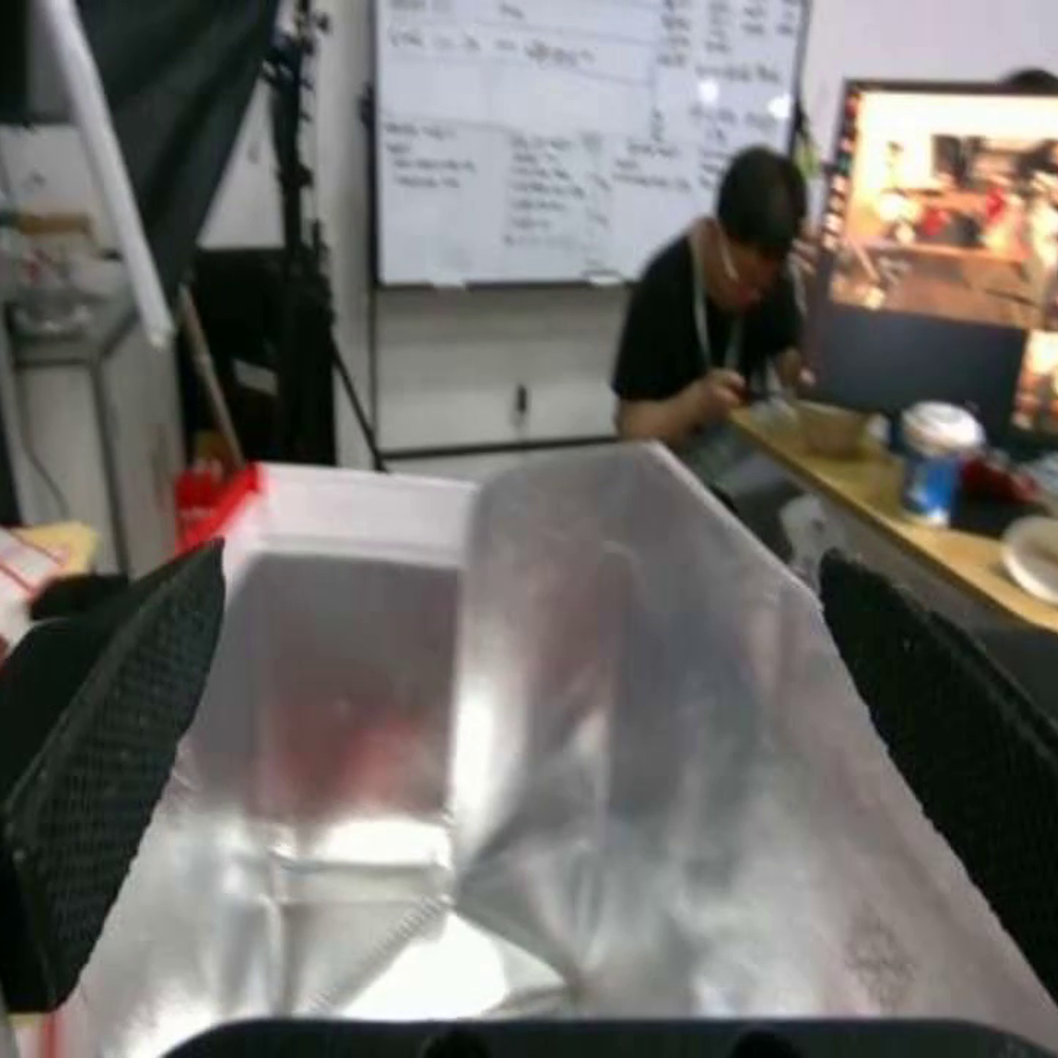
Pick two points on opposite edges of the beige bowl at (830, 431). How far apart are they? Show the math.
Real size: about 14.1 cm
Edges: (801, 425), (861, 438)
Apparent size = sqrt((861 - 801)^2 + (438 - 425)^2) = 61 px
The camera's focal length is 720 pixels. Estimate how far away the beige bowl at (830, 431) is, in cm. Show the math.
Depth = focal length * real size / apparent size = 720 * 14.1 / 61 = 166.4 cm
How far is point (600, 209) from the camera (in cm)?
254.5
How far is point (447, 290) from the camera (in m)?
2.489
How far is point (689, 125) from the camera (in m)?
2.536
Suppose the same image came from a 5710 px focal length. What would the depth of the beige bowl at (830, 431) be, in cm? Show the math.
Depth = focal length * real size / apparent size = 5710 * 14.1 / 61 = 1319.9 cm
